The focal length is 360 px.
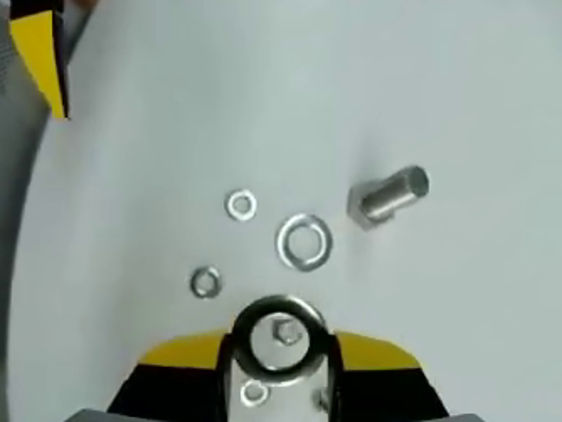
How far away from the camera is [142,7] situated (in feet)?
0.783

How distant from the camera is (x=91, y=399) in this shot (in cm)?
18.7

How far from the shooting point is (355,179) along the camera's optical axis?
24.0 centimetres

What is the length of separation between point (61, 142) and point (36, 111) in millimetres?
44

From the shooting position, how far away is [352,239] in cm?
23.3

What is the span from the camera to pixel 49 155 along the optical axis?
209mm

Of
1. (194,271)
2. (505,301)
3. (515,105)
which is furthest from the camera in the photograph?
(515,105)

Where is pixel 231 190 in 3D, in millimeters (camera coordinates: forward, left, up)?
(226, 32, 13)

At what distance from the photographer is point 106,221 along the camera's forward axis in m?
0.209

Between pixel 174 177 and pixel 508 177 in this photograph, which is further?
pixel 508 177

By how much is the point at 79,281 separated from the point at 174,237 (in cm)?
7.0

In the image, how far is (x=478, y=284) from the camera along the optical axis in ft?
0.798

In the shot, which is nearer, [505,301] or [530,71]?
[505,301]

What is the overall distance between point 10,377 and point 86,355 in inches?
2.79

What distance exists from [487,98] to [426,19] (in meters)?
0.093

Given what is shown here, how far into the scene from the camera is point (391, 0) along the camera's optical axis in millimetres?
278

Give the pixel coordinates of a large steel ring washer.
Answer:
(278, 303)

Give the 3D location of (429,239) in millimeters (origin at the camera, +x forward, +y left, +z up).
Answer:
(242, -107, -22)
